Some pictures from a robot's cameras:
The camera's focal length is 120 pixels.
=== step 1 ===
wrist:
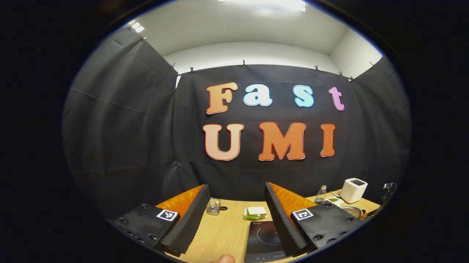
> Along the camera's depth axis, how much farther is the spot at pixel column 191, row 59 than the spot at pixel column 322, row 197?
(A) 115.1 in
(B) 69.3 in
B
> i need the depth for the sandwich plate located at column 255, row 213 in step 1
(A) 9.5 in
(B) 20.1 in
B
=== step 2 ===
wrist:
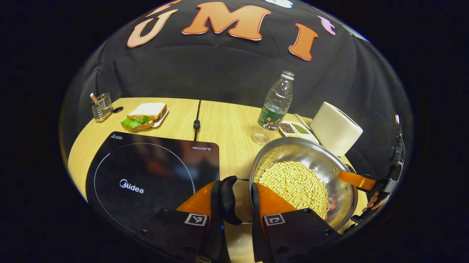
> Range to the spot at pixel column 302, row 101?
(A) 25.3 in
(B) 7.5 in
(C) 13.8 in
A
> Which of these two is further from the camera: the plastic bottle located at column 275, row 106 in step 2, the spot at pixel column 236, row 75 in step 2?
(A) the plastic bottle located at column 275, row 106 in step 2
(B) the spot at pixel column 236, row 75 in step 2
B
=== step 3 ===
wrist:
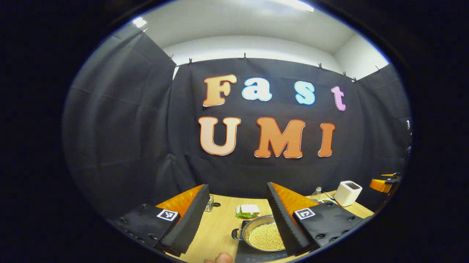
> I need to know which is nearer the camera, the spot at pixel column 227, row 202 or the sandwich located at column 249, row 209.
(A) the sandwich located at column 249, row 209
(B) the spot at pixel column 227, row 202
A
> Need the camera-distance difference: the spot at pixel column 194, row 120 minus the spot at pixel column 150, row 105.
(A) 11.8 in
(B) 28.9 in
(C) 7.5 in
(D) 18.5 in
A
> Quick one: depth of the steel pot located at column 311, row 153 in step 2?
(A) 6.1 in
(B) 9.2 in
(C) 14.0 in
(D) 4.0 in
B
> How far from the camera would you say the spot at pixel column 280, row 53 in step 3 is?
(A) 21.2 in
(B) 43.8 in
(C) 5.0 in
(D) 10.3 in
B
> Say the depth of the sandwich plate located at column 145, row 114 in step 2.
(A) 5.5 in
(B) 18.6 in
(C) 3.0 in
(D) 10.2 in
D
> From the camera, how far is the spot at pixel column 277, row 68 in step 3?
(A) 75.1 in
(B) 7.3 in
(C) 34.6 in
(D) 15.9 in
C
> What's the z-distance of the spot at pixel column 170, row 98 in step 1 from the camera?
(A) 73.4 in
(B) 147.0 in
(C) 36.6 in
C
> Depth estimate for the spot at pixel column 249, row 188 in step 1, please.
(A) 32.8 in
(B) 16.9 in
A
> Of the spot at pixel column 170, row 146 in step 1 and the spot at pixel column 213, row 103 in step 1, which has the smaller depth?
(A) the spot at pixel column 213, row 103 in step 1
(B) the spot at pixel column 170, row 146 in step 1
B
